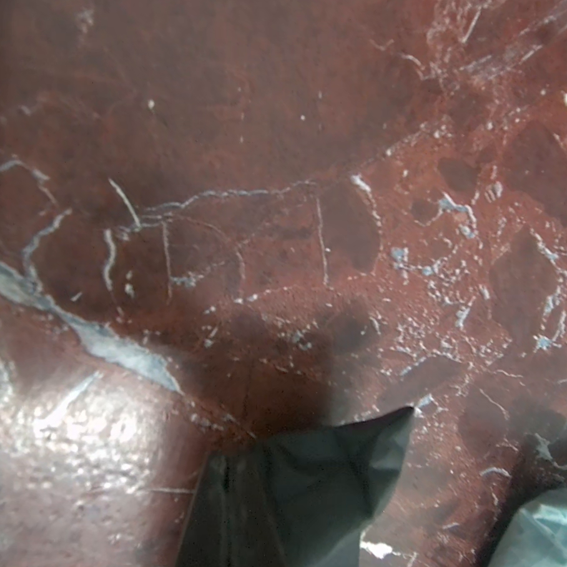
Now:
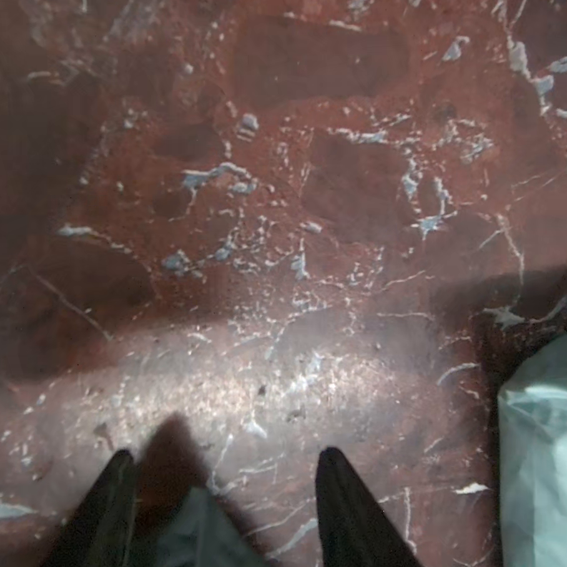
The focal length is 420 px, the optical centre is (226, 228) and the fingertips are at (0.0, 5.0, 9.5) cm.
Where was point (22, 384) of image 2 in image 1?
[250, 276]
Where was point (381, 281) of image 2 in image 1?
[496, 365]
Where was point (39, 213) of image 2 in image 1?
[349, 153]
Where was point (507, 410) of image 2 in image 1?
[526, 523]
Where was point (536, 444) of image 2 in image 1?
[547, 561]
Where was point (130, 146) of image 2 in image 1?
[428, 150]
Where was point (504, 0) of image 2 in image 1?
out of view
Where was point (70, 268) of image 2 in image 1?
[339, 208]
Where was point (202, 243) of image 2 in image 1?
[421, 253]
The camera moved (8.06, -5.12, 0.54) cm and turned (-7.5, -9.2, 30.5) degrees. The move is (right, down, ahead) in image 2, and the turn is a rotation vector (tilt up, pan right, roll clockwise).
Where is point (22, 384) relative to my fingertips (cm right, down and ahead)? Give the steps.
Match in image 1: (250, 276)
Lens distortion: small
Corrected for the turn = (250, 276) rotated by (7.5, 9.2, -30.5) degrees = (323, 187)
Shift in x = 323 - 22 = 301 px
Pixels from centre = 323 - 226 = 97 px
Depth = (focal length · move right - pixels from centre · move ahead) / shift = (420 · 8.06 - 97 · 0.54) / 301 = (3385.2 - 52.38) / 301 = 3332.82 / 301 = 11.1 cm
Right of the camera ≈ -5.4 cm
Down from the camera ≈ 3.9 cm
From the fingertips = (right, down, depth) - fingertips = (-5.4, 3.9, 11.1) - (0.0, 5.0, 9.5) = (-5.4, -1.1, 1.6) cm
Would the fingertips close on that exact spot? no
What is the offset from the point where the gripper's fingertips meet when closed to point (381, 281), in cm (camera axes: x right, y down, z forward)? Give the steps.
Match in image 1: (496, 365)
Lens distortion: small
Corrected for the turn = (496, 365) rotated by (7.5, 9.2, -30.5) degrees = (620, 131)
Shift in x = 620 - 381 = 239 px
Pixels from centre = 620 - 226 = 394 px
Depth = (focal length · move right - pixels from centre · move ahead) / shift = (420 · 8.06 - 394 · 0.54) / 239 = (3385.2 - 212.76) / 239 = 3172.44 / 239 = 13.3 cm
Right of the camera = (x - centre x) · depth / focal length = (381 - 226) · 13.3 / 420 = 4.9 cm
Down from the camera = (y - centre y) · depth / focal length = (281 - 228) · 13.3 / 420 = 1.7 cm
From the fingertips = (right, down, depth) - fingertips = (4.9, 1.7, 13.3) - (0.0, 5.0, 9.5) = (4.9, -3.3, 3.8) cm
Would the fingertips close on that exact spot? no
